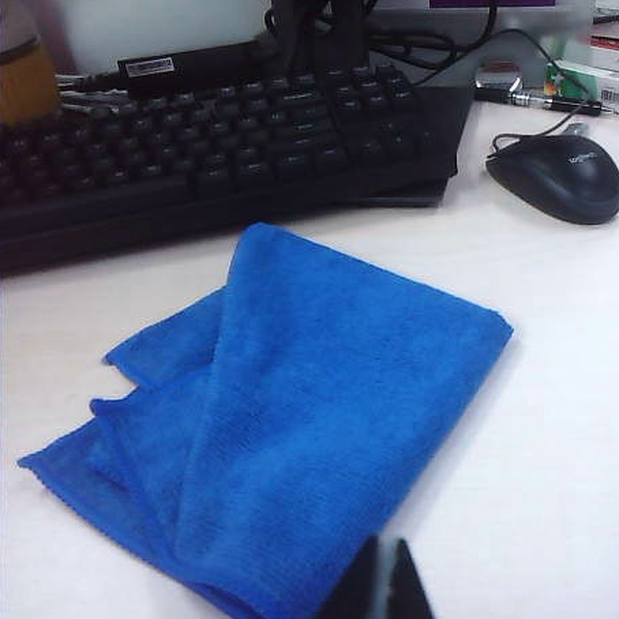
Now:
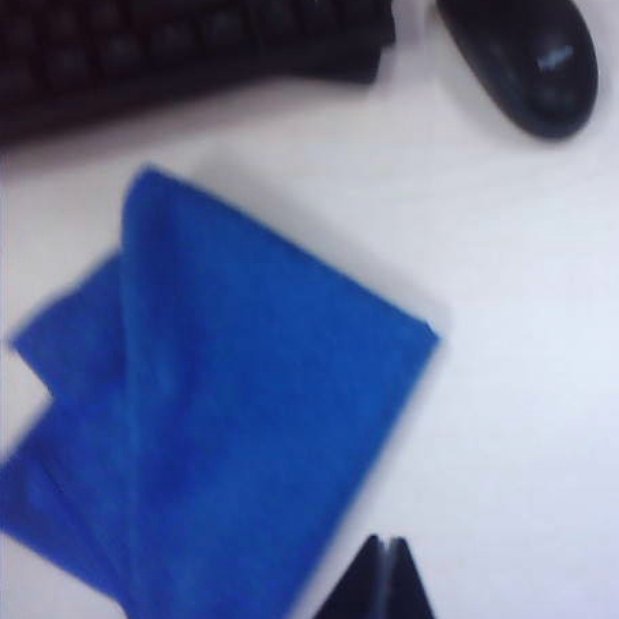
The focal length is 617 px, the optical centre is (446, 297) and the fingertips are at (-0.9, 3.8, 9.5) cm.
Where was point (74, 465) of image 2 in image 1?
[144, 432]
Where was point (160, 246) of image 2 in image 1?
[263, 262]
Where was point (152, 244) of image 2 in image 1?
[256, 264]
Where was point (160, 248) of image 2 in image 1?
[263, 263]
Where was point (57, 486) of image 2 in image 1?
[123, 448]
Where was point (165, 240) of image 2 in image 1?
[268, 260]
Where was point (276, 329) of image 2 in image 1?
[360, 320]
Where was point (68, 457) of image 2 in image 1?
[140, 425]
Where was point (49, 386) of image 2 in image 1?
[136, 381]
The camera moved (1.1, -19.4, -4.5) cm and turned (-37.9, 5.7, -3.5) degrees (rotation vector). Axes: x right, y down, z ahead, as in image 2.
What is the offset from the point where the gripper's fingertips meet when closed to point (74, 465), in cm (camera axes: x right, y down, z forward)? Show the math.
Same point in image 1: (144, 432)
Lens distortion: small
Corrected for the turn = (144, 432) rotated by (37.9, -5.7, 3.5) degrees = (33, -29)
Shift in y = -29 - 465 = -494 px
Pixels from centre = -29 - 297 = -326 px
Depth = (focal length · move down - pixels from centre · move ahead) / shift = (617 · (-19.4) - (-326) · (-4.5)) / (-494) = (-11969.8 - 1467) / (-494) = -13436.8 / (-494) = 27.2 cm
Right of the camera ≈ -16.2 cm
Down from the camera ≈ 7.4 cm
From the fingertips = (right, down, depth) - fingertips = (-16.2, 7.4, 27.2) - (-0.9, 3.8, 9.5) = (-15.3, 3.6, 17.7) cm
Between the fingers? no
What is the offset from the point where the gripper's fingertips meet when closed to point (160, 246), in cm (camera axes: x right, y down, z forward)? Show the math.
Same point in image 1: (263, 262)
Lens distortion: small
Corrected for the turn = (263, 262) rotated by (37.9, -5.7, 3.5) degrees = (134, -278)
Shift in y = -278 - 246 = -524 px
Pixels from centre = -278 - 297 = -575 px
Depth = (focal length · move down - pixels from centre · move ahead) / shift = (617 · (-19.4) - (-575) · (-4.5)) / (-524) = (-11969.8 - 2587.5) / (-524) = -14557.3 / (-524) = 27.8 cm
Right of the camera = (x - centre x) · depth / focal length = (160 - 446) · 27.8 / 617 = -12.9 cm
Down from the camera = (y - centre y) · depth / focal length = (246 - 297) · 27.8 / 617 = -2.3 cm
From the fingertips = (right, down, depth) - fingertips = (-12.9, -2.3, 27.8) - (-0.9, 3.8, 9.5) = (-12.0, -6.1, 18.3) cm
Between the fingers? no
